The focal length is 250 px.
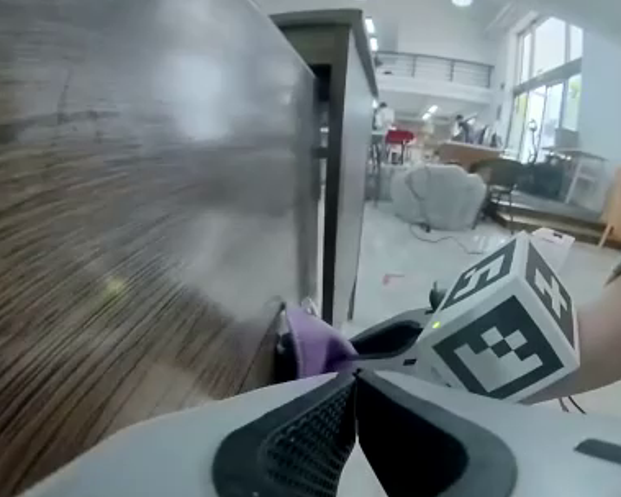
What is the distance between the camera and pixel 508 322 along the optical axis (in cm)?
9.1

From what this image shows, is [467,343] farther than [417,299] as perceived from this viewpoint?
No

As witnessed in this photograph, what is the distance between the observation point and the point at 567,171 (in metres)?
2.304

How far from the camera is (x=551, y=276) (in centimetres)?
10.3

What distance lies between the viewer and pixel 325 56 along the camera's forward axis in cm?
25.2

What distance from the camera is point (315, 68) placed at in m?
0.262

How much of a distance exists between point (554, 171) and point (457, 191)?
2.612m

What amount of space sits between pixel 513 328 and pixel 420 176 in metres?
1.984

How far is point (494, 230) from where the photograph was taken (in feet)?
6.278

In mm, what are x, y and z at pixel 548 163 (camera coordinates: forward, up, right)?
(2581, 1304, 3477)

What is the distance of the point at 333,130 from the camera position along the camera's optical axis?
11.33 inches

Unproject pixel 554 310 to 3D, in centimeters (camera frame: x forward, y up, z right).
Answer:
(8.3, -3.1, 11.6)

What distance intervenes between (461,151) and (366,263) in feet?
5.767

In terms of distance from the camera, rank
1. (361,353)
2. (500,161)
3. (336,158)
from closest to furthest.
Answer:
(361,353), (336,158), (500,161)

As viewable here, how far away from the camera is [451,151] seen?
2.192 m

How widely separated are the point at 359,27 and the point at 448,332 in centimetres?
32.3

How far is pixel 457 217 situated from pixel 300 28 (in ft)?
6.591

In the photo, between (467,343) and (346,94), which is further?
(346,94)

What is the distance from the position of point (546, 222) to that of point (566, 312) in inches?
120.90

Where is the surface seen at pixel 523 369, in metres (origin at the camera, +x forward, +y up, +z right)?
(0.088, -0.061, 0.102)

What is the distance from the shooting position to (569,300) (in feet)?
0.325

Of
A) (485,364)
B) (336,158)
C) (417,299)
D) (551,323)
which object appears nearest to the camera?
(551,323)

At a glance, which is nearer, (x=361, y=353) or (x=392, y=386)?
(x=392, y=386)
